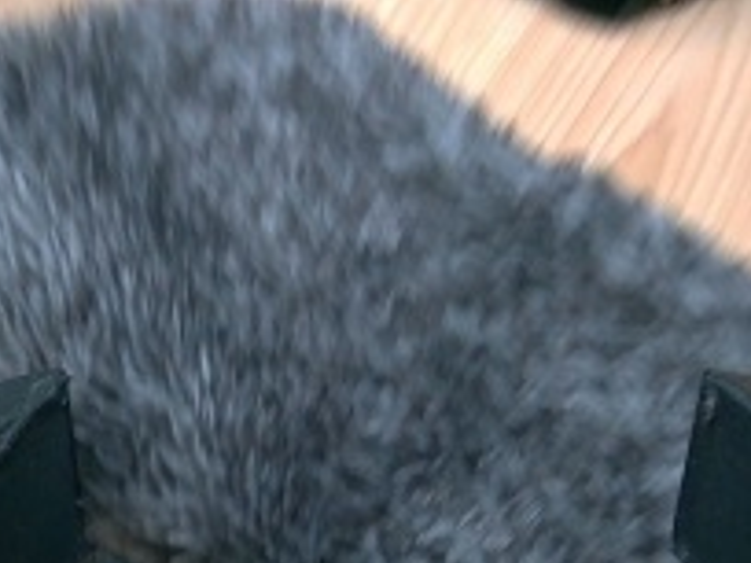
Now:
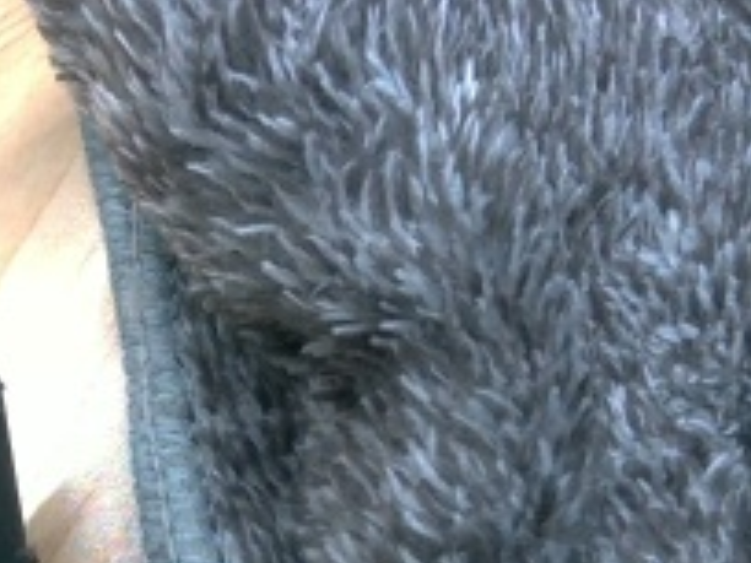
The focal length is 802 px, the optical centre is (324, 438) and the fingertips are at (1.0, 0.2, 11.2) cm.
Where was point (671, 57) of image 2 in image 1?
[370, 261]
